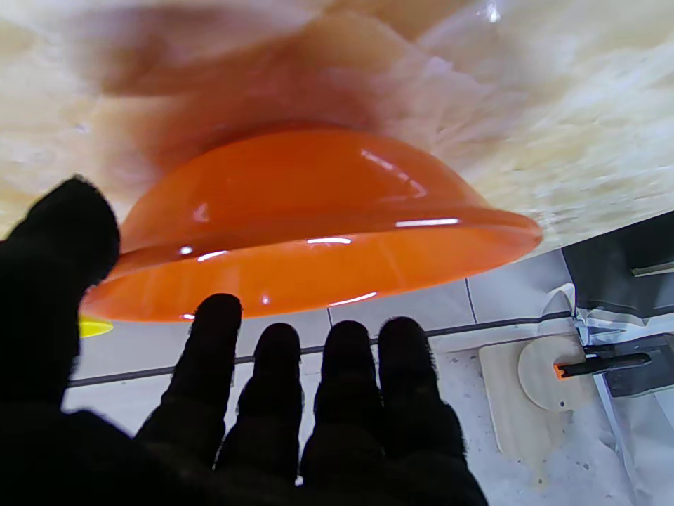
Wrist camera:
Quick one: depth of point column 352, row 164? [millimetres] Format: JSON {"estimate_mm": 109}
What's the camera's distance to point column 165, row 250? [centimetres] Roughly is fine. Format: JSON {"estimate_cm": 10}
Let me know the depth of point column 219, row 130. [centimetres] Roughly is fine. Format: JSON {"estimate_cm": 14}
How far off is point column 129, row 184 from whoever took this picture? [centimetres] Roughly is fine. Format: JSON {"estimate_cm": 16}
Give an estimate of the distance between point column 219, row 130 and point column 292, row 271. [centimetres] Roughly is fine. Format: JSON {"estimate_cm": 12}
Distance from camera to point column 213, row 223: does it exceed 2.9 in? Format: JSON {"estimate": true}
